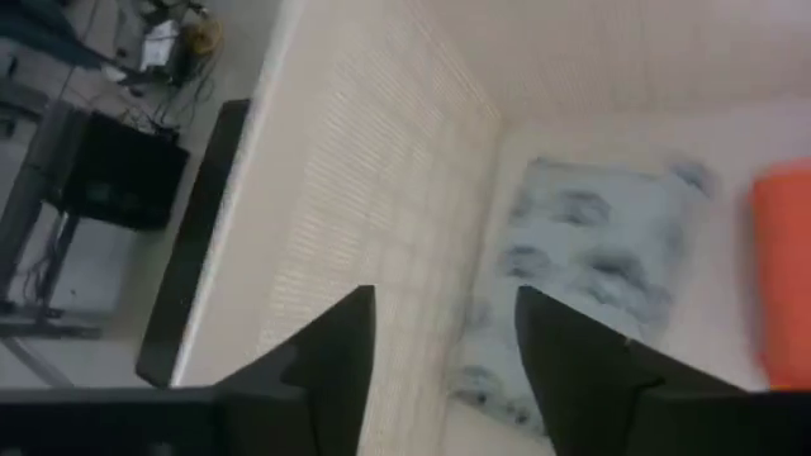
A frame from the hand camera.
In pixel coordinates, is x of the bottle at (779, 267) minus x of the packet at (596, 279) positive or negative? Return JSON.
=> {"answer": "positive"}
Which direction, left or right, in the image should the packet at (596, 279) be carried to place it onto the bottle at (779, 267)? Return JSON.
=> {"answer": "right"}
